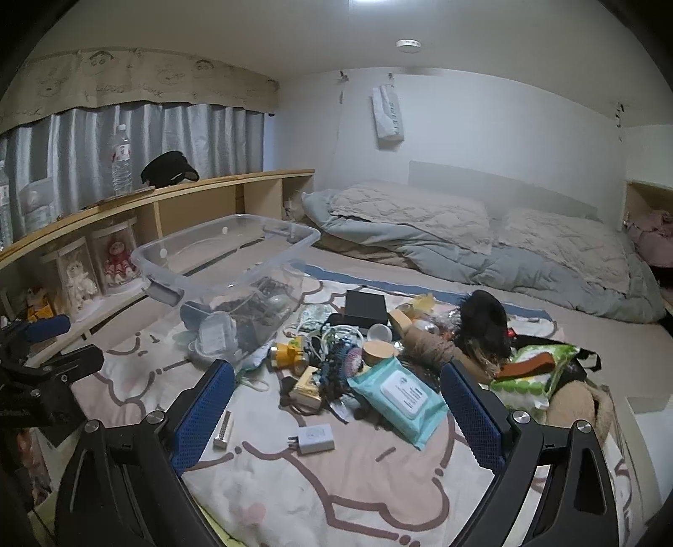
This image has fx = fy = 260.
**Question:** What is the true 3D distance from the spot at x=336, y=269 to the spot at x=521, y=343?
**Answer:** 623mm

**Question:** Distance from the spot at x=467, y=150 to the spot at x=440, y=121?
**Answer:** 206mm

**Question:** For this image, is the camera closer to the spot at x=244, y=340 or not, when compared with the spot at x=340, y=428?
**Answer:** nope

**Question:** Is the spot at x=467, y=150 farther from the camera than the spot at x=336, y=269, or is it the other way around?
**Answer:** the spot at x=467, y=150

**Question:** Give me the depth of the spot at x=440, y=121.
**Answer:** 1051mm

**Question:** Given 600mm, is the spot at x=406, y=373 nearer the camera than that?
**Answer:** yep

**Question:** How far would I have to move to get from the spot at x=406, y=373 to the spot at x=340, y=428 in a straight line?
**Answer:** 136mm

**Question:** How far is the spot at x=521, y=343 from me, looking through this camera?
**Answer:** 443mm

